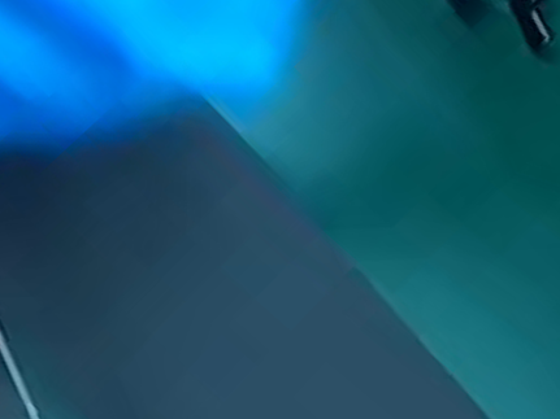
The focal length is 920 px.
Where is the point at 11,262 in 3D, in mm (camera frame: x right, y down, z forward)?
(-77, 15, 265)

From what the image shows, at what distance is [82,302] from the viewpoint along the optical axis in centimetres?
27.1

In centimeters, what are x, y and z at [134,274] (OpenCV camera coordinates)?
(-4.3, 1.9, 27.6)

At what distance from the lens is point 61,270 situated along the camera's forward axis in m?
0.270

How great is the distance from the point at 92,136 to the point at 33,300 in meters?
0.086

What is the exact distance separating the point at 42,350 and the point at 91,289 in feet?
0.073

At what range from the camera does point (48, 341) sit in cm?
26.7

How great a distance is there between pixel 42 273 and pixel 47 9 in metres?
0.127

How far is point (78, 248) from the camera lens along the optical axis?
10.71 inches

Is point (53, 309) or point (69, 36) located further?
point (53, 309)

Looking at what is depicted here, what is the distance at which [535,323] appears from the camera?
1.115 feet

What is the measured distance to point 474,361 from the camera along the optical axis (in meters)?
0.344

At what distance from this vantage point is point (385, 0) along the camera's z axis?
0.327 metres

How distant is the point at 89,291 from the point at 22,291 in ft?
0.061

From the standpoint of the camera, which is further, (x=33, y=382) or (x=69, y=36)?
(x=33, y=382)

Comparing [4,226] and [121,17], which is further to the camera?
[4,226]

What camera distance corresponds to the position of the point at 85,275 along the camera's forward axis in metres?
0.272

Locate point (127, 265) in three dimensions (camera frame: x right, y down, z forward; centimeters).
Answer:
(-4.5, 1.7, 27.6)

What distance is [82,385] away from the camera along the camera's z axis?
26.8 cm

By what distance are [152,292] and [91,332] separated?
2.1cm

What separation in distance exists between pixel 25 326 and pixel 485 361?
17.0 cm
